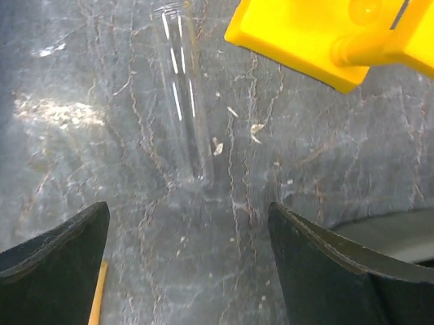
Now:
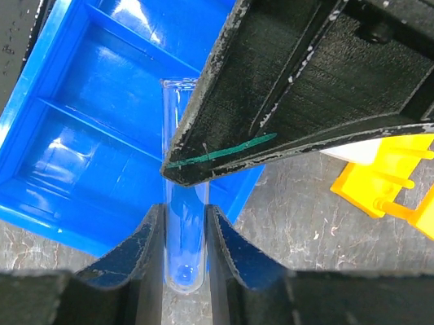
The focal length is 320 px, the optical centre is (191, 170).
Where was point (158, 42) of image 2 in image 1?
out of view
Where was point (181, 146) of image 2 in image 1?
moved
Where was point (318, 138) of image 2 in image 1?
moved
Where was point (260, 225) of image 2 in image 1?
[84, 140]
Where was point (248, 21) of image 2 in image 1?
moved
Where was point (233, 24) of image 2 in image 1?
moved
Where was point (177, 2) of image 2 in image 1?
out of view
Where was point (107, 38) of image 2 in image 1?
out of view
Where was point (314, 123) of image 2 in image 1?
moved
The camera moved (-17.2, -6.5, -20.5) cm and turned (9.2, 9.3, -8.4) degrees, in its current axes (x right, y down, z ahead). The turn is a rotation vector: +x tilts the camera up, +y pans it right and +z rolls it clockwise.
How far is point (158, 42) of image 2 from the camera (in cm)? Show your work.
Same point in image 1: out of view, so can't triangulate
Depth by eye ≈ 31.2 cm
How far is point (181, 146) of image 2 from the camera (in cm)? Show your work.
Same point in image 1: it moved, so can't triangulate
Depth by eye ≈ 11.6 cm
